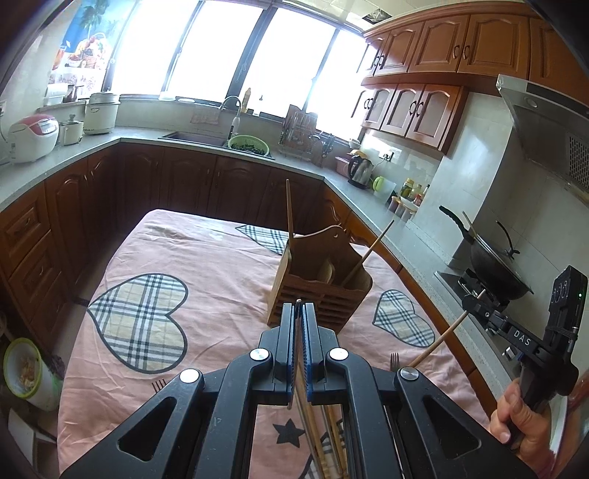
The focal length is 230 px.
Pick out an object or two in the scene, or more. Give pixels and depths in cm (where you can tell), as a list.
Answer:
- black wok (493,273): 59.3 cm
- pink cloth (206,258): 51.5 cm
- wooden utensil holder (320,291): 38.0 cm
- thin dark chopstick (297,303)

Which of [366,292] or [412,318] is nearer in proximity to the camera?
[366,292]

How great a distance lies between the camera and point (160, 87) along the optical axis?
4.788ft

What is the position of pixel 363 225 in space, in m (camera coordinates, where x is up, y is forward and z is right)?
(0.127, 1.078, 0.329)

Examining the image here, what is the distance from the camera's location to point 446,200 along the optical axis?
1.007m

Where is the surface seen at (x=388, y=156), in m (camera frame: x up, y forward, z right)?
(0.877, 1.885, 0.863)

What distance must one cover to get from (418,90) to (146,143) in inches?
71.01

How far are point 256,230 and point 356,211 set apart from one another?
0.630 metres

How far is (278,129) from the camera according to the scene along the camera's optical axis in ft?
6.149

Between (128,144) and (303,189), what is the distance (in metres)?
1.282

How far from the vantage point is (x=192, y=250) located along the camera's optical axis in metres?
0.520

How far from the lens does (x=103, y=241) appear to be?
121.0 centimetres

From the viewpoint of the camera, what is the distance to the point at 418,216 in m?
1.192

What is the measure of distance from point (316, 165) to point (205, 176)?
3.179 feet

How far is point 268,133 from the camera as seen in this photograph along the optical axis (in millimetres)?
1871

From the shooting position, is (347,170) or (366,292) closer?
(366,292)

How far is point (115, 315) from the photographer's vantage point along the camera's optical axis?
301 millimetres

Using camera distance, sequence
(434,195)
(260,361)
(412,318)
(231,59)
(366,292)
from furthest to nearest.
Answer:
1. (231,59)
2. (434,195)
3. (412,318)
4. (366,292)
5. (260,361)
